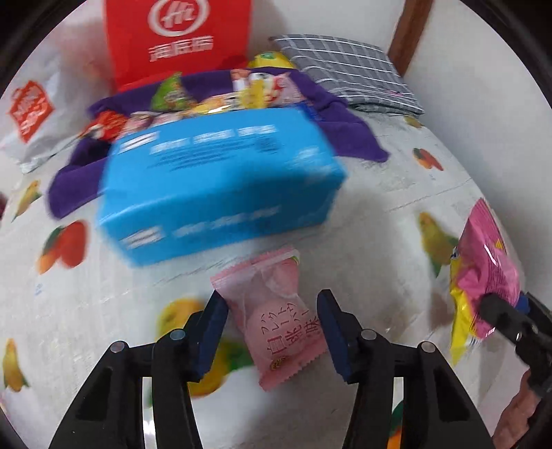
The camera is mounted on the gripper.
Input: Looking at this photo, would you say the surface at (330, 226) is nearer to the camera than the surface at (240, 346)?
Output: no
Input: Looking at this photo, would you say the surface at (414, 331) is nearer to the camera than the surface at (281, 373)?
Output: no
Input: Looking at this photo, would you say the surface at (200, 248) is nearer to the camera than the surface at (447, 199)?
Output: yes
